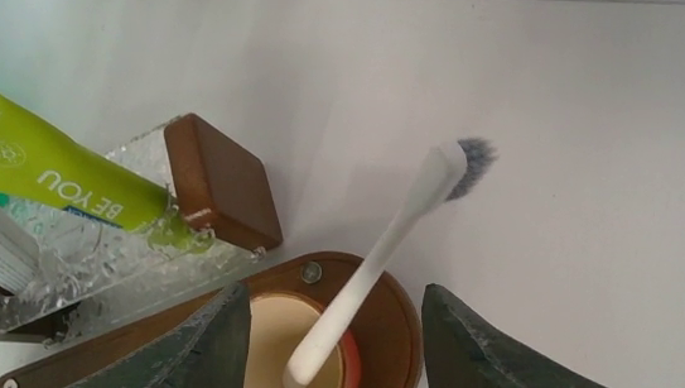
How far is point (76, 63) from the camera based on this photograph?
1.429ft

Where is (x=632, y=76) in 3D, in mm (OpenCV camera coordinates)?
(150, -60, 284)

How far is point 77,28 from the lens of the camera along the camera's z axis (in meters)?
0.45

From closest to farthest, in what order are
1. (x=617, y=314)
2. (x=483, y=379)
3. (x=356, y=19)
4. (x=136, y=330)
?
1. (x=483, y=379)
2. (x=617, y=314)
3. (x=136, y=330)
4. (x=356, y=19)

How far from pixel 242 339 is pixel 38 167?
0.15 meters

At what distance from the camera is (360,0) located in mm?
357

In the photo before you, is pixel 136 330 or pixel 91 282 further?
pixel 136 330

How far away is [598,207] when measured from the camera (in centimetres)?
27.2

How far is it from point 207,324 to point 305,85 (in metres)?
0.27

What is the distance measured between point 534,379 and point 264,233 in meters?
0.23

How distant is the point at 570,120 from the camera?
289mm

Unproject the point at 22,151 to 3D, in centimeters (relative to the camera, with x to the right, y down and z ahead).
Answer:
(-13.4, -1.8, 22.7)

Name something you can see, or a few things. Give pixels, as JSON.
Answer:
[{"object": "long white toothbrush", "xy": [371, 269]}]

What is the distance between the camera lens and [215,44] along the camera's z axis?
390mm

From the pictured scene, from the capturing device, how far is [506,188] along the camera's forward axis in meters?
0.29

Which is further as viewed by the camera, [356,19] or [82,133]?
[82,133]

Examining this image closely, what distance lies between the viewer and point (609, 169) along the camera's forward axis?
10.82 inches
